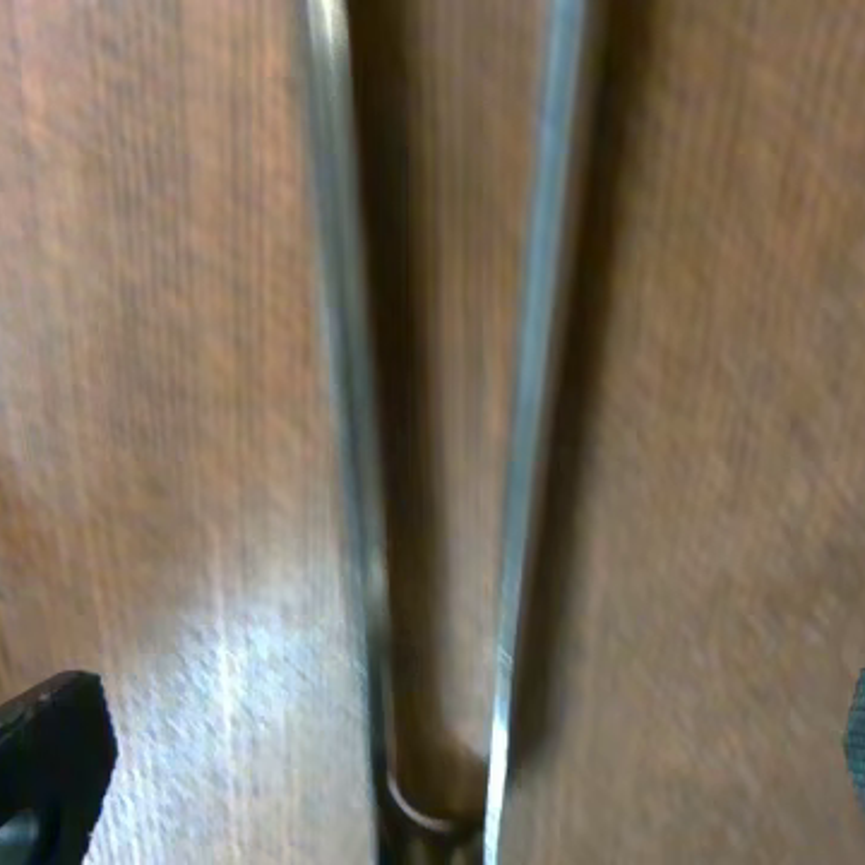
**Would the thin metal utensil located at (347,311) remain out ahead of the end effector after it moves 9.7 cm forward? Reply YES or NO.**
NO

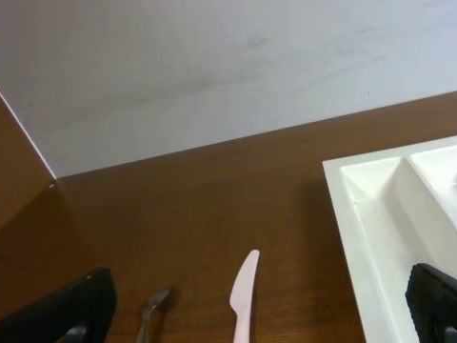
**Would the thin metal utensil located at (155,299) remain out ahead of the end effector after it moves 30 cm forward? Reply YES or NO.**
NO

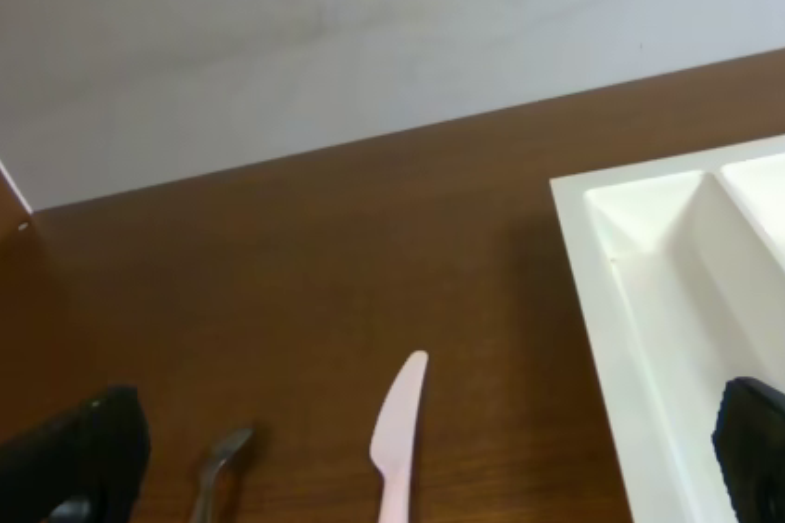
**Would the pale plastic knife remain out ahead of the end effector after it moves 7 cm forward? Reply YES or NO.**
YES

